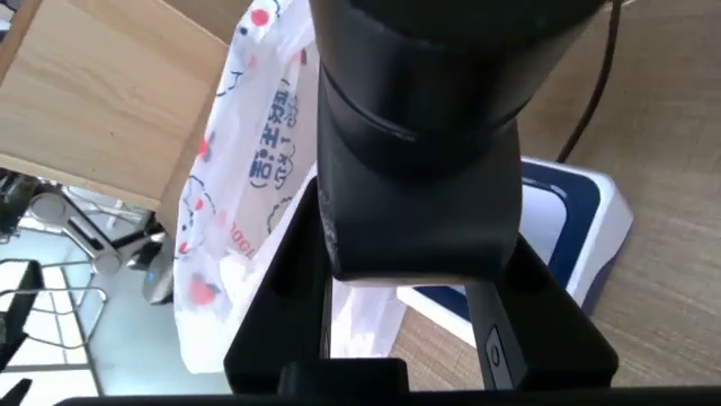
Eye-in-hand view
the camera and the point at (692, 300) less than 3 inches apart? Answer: no
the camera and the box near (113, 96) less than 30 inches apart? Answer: yes
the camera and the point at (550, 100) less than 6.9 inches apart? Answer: no
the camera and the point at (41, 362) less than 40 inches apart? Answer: no
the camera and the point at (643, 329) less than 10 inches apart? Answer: yes
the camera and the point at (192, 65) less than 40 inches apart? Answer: yes
